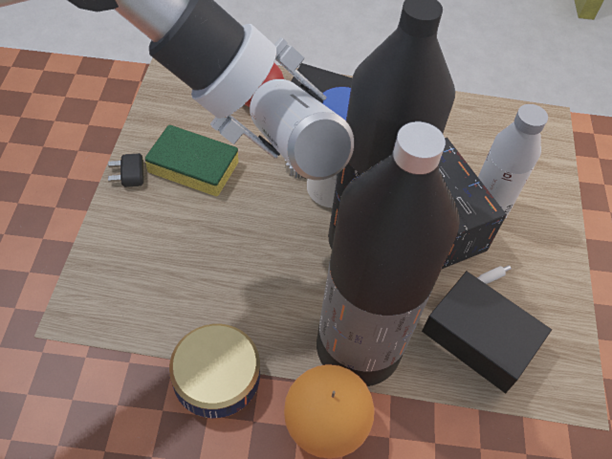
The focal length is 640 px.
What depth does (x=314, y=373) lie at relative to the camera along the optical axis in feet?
1.877

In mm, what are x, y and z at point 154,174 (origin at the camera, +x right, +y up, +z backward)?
(-180, 65, -767)

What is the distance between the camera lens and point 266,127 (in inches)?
21.06

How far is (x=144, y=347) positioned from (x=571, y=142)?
590mm

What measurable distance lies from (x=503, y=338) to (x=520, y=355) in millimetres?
22

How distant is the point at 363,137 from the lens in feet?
1.807

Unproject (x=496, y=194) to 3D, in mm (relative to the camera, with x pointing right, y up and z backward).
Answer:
(211, 39, -714)

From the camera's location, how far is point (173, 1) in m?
0.456

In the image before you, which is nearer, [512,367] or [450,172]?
[512,367]

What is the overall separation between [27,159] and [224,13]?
412mm

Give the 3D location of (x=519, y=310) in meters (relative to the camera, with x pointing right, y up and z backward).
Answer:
(0.216, -0.082, -0.651)

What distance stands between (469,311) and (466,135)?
281mm

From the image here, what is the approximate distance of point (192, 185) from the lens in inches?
29.67

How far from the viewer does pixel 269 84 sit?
573 millimetres

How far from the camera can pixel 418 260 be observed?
0.444 metres

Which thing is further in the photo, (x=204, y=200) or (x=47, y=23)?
(x=47, y=23)

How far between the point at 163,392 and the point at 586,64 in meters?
2.181

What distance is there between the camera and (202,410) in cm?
58.9

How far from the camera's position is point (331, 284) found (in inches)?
20.85

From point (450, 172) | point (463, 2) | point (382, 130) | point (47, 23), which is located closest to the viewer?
point (382, 130)

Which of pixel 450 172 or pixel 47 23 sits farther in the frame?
pixel 47 23

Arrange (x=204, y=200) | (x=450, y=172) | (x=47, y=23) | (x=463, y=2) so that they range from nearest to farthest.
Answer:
(x=450, y=172) → (x=204, y=200) → (x=47, y=23) → (x=463, y=2)

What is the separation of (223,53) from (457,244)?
13.29 inches
